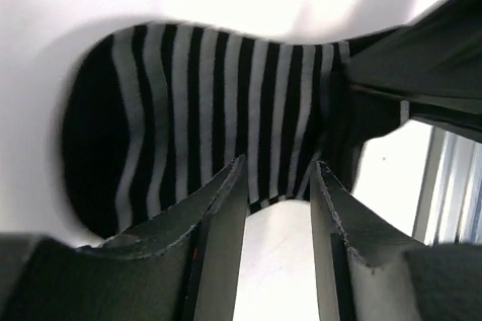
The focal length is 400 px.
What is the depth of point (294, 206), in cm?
20.9
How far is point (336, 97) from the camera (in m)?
0.187
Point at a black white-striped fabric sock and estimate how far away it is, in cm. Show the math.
Pixel: (172, 98)
Edge pixels: (62, 125), (321, 140)
Apparent size = √((321 - 62)² + (140 - 125)²) = 259 px
True size ≈ 11.4 cm
Depth = focal length × true size / apparent size = 400 × 11.4 / 259 = 17.6 cm
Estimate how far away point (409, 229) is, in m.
0.276
